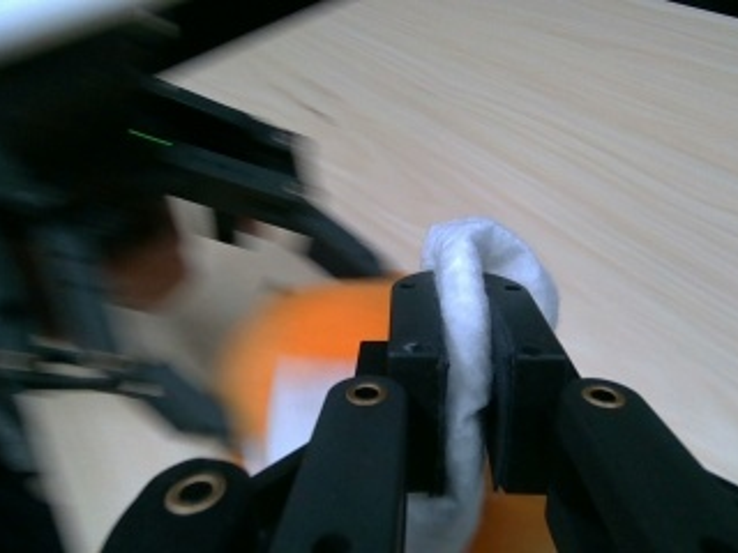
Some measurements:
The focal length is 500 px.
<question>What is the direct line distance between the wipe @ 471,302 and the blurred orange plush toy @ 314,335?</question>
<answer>44 mm</answer>
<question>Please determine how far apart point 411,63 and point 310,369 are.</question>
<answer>407 mm</answer>
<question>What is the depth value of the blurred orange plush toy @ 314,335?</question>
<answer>119 mm</answer>
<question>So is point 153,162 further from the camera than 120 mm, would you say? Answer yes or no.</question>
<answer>yes</answer>
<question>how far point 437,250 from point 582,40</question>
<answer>424 mm</answer>
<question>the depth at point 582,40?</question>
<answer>435 mm</answer>
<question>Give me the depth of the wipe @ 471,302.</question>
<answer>90 mm</answer>
